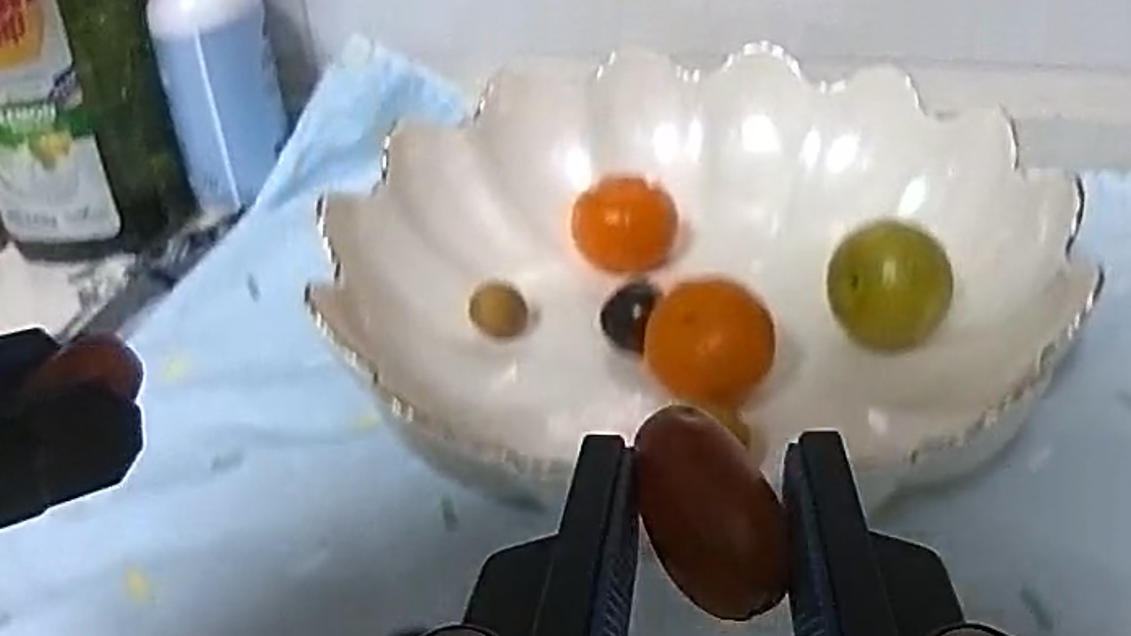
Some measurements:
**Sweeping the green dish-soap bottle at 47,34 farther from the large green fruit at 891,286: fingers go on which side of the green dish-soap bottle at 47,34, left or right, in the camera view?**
Right

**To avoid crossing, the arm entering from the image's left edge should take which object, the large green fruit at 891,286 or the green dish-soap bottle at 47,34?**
The green dish-soap bottle

